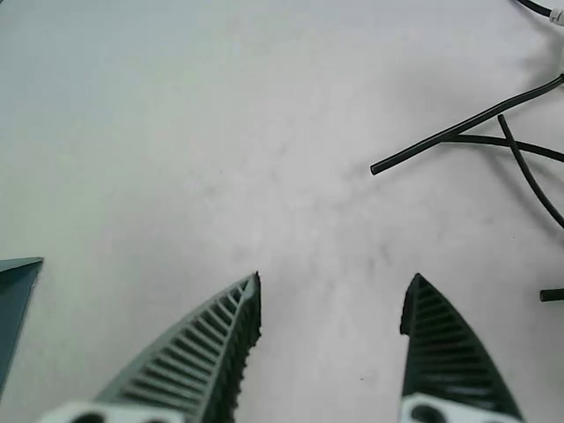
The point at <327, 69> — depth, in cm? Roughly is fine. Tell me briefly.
The point at <327, 69> is at a depth of 24 centimetres.

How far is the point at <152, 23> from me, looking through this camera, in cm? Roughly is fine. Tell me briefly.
The point at <152, 23> is at a depth of 28 centimetres.

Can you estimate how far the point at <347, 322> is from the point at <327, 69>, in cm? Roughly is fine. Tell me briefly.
The point at <347, 322> lies at a distance from the point at <327, 69> of about 15 centimetres.

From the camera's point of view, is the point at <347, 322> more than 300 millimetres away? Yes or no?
no

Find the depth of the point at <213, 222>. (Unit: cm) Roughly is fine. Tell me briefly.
From where the picture was taken, the point at <213, 222> is about 21 centimetres away.

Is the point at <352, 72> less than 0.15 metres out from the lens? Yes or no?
no

